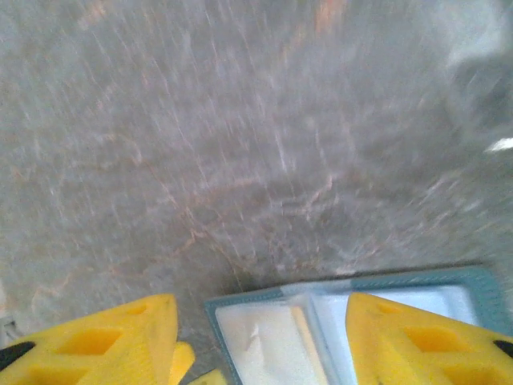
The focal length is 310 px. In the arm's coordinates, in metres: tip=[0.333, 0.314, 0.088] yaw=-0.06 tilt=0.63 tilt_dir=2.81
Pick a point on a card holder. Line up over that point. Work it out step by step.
Card holder: pixel (304, 332)
Spot straight below the gripper: (347, 227)
Gap right in the picture ~ -0.016 m
Gap up in the picture ~ -0.065 m
Picture right, in the arm's axes = (cos(yaw), sin(yaw)) = (cos(-0.06), sin(-0.06)) = (0.998, -0.060)
Picture up, in the arm's axes = (-sin(yaw), cos(yaw)) = (0.060, 0.998)
Move = gap right * picture right + gap up * picture up = -0.016 * (0.998, -0.060) + (-0.065) * (0.060, 0.998) = (-0.020, -0.064) m
Goal = tip + move = (0.333, 0.314) + (-0.020, -0.064) = (0.313, 0.250) m
Distance to move = sqrt((-0.020)**2 + (-0.064)**2) = 0.067 m
Lined up to begin with (within 0.02 m)? 0.067 >= 0.02, so no
